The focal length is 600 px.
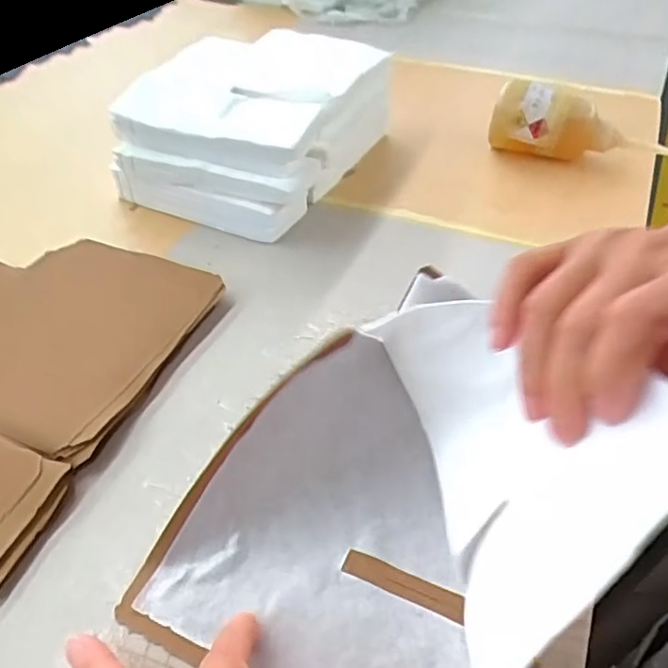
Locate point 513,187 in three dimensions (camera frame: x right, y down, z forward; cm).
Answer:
(17.2, -14.0, 57.6)

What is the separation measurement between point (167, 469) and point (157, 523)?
33 mm

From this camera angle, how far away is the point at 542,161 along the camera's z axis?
23.68 inches

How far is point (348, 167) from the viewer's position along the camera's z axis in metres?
0.599

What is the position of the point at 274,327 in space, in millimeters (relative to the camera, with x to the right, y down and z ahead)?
(-44, -4, 438)

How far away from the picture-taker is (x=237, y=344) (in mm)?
429

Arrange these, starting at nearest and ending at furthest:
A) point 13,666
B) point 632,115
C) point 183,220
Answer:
1. point 13,666
2. point 183,220
3. point 632,115

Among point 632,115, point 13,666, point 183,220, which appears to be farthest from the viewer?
point 632,115

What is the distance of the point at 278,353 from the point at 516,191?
29.9 cm

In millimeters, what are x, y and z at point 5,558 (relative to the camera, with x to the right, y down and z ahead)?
(-168, 115, 307)

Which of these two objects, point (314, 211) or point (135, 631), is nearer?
point (135, 631)

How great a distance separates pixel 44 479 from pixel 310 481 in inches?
5.85

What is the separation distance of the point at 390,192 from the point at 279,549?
350 millimetres

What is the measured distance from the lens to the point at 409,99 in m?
0.782

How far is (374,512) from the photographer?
0.328 m

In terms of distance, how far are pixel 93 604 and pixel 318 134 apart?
0.382 metres

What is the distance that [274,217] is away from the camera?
488 millimetres

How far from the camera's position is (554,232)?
0.559 metres

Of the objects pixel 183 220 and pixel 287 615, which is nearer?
pixel 287 615

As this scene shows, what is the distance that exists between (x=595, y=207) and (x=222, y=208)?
0.359m

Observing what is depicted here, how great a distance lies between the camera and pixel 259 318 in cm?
44.5

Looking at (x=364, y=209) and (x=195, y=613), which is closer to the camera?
(x=195, y=613)

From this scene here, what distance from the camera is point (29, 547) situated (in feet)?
1.036
